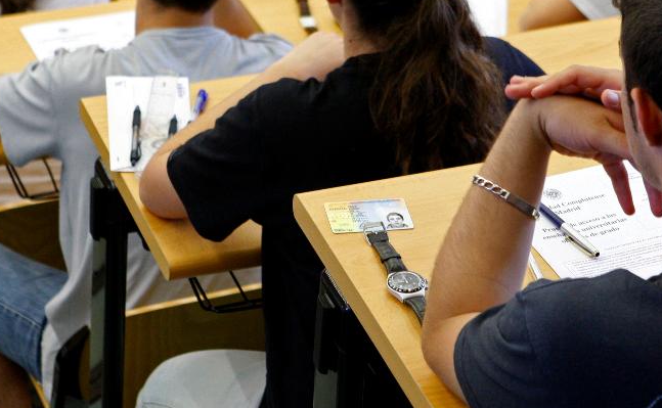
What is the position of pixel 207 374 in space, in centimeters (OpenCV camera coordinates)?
(-18, 25, 214)

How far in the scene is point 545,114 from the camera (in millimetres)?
1581

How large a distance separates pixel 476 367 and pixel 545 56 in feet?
3.32

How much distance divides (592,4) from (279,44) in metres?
0.66

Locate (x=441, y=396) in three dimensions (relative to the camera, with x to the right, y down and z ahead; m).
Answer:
(0.11, 0.20, 1.52)

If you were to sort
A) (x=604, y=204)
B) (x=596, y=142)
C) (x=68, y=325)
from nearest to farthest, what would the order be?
(x=596, y=142) < (x=604, y=204) < (x=68, y=325)

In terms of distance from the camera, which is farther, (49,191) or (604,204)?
(49,191)

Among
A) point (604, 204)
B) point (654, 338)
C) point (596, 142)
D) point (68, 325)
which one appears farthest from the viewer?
point (68, 325)

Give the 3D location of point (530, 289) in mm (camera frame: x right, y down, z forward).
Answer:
(190, 82, 1410)

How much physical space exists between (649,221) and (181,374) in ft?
2.40

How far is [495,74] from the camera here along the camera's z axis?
193cm

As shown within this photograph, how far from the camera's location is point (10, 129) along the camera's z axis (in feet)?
7.64

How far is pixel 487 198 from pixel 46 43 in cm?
123

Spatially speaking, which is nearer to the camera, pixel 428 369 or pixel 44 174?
pixel 428 369

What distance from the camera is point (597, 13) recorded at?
9.06ft

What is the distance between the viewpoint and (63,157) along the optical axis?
239 centimetres

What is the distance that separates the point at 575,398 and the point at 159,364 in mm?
1081

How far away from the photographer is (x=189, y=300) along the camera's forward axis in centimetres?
227

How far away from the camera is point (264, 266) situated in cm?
198

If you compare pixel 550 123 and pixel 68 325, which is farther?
pixel 68 325

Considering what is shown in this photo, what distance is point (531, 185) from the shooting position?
62.0 inches

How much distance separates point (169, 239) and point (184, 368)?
0.28 metres

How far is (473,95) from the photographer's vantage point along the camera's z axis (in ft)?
6.24
